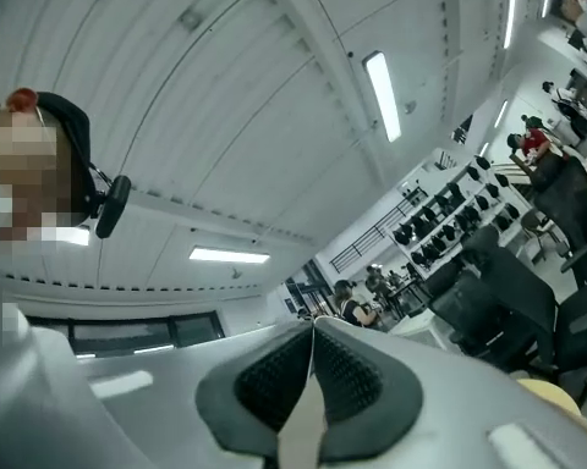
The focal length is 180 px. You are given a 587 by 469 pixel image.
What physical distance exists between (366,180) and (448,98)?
216.2 centimetres

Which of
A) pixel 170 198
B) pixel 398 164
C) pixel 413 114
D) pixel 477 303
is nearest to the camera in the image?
pixel 477 303

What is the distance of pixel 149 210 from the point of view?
143.7cm

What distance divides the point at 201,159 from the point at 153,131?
0.473 metres

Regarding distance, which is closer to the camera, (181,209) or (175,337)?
(181,209)

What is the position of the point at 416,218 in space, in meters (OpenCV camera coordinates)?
(1.825, -0.243, 2.398)

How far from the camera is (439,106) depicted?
2.287m

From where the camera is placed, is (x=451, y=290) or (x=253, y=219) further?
(x=253, y=219)

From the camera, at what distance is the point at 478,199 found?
6.102ft

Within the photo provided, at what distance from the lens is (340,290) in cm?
207.9

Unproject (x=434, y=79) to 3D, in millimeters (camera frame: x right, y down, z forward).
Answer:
(2026, -2306, 1761)

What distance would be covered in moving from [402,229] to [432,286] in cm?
132.8

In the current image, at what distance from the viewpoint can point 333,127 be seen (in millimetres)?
1892

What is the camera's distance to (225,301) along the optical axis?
375.7 centimetres

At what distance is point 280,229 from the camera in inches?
118.90

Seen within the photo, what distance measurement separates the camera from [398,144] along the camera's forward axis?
266.9cm

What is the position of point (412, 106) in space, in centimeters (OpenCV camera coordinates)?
(132.1, -146.1, 158.0)

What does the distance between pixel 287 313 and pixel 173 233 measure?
3846 millimetres

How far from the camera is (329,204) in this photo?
3140 mm

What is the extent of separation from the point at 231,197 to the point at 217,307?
8.421 feet

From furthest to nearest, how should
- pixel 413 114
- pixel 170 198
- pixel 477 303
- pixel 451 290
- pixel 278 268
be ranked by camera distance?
pixel 278 268
pixel 413 114
pixel 170 198
pixel 451 290
pixel 477 303

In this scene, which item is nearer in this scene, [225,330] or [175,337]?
[175,337]

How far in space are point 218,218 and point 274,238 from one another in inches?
38.66
